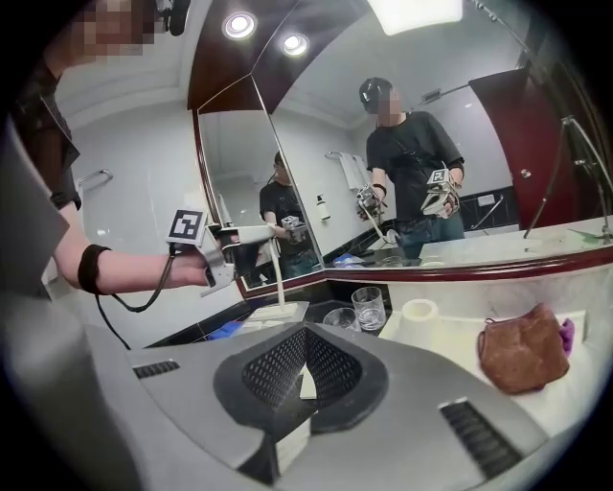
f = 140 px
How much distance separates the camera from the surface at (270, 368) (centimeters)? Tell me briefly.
Maybe 6.3 cm.
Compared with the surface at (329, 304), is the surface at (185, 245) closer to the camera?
Yes
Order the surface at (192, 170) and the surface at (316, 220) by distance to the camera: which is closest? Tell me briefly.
The surface at (192, 170), I think.
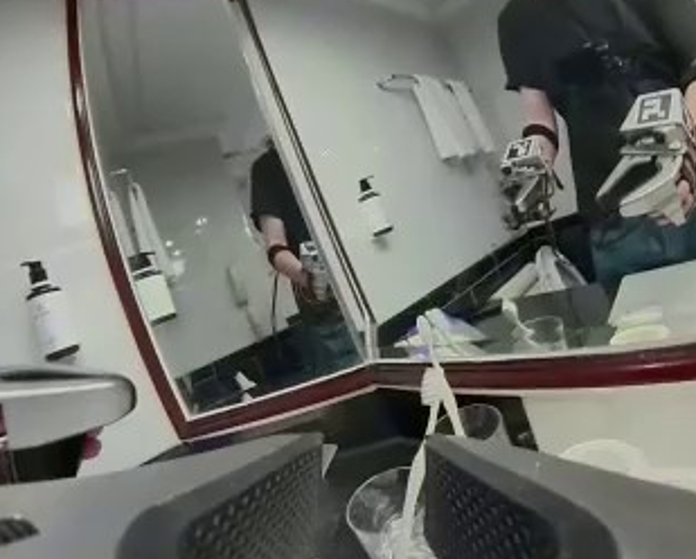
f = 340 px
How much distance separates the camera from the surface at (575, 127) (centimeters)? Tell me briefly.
Maybe 67.0 cm.
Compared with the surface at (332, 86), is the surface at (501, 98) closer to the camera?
No
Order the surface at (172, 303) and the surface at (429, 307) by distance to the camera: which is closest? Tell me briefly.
The surface at (172, 303), I think.
